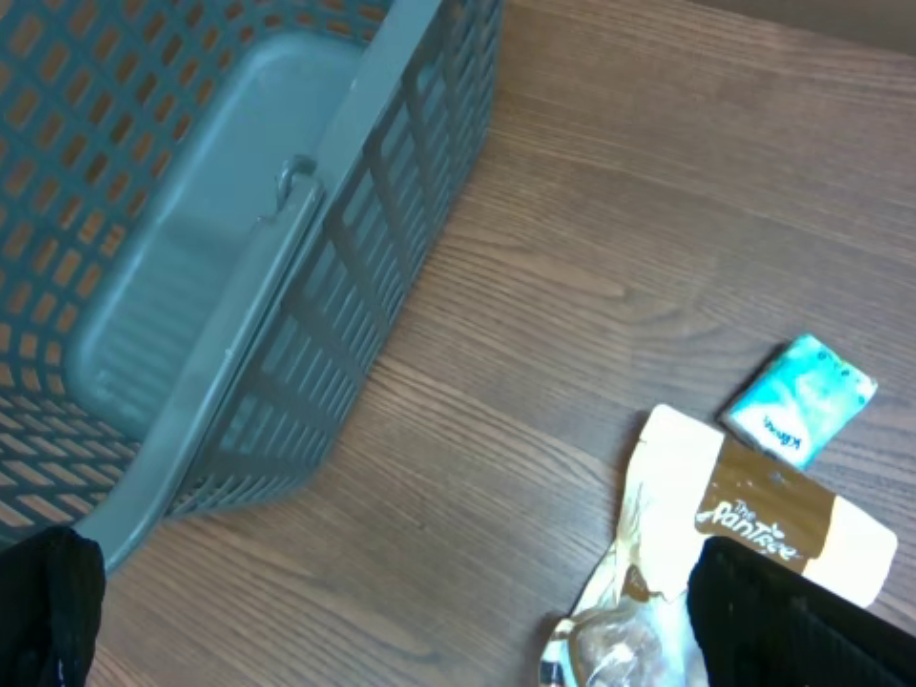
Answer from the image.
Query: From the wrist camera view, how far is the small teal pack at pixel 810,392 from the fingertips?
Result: The fingertips are 38.2 centimetres from the small teal pack at pixel 810,392.
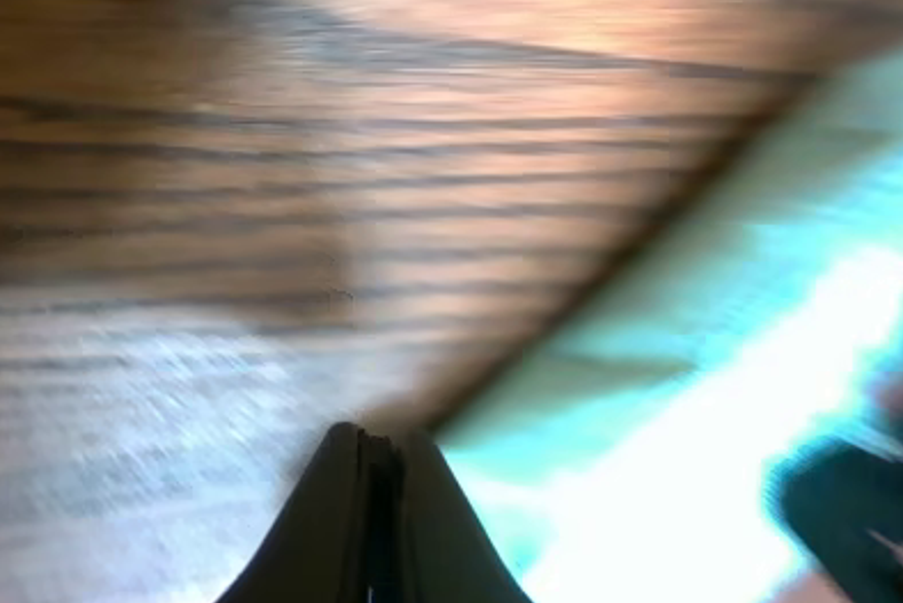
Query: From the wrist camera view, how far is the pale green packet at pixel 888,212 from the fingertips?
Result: The fingertips are 8.1 centimetres from the pale green packet at pixel 888,212.
